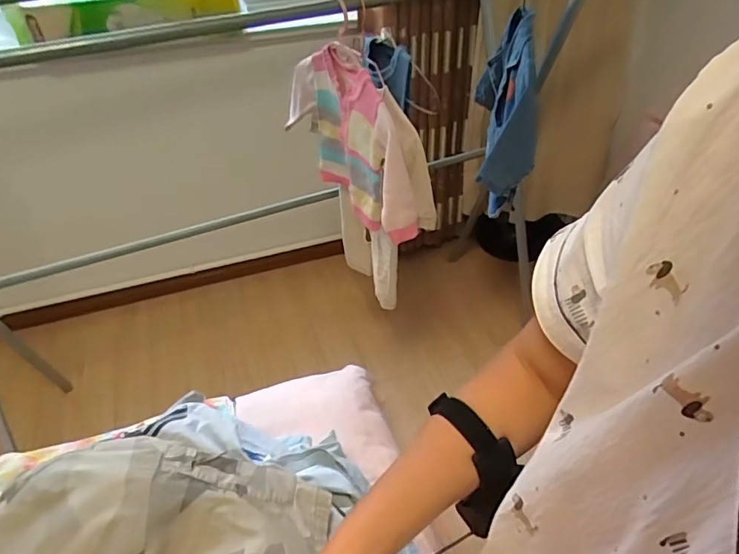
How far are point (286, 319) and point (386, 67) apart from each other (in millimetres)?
1265

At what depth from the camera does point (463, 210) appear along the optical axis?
209.8cm

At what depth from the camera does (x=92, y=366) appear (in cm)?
177.9

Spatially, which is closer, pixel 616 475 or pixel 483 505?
pixel 616 475

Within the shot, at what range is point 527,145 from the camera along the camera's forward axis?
109.1 cm

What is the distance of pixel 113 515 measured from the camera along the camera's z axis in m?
0.63

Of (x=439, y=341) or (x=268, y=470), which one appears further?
(x=439, y=341)

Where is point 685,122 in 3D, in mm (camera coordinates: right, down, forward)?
(151, -74, 241)

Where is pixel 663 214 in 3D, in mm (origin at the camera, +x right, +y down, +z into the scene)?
(153, -32, 261)

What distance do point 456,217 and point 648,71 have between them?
925 mm

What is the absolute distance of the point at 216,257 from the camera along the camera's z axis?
83.16 inches

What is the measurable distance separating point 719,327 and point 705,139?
90 millimetres

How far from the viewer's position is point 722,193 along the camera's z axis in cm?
24.1

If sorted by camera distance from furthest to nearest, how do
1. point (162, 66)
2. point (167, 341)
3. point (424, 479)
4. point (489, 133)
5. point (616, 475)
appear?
point (167, 341), point (162, 66), point (489, 133), point (424, 479), point (616, 475)

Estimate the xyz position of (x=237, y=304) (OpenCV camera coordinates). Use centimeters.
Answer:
(-54.9, 11.7, 212.3)

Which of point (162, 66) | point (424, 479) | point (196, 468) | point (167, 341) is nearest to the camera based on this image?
point (424, 479)

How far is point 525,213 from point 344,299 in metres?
0.80

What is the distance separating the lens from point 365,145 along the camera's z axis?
1.07 metres

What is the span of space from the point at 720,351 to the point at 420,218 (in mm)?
779

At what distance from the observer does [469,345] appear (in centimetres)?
204.3

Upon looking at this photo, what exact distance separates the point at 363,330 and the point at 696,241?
5.902 feet

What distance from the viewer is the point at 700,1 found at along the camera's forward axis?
1.46 m

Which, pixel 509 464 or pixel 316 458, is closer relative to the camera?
pixel 509 464
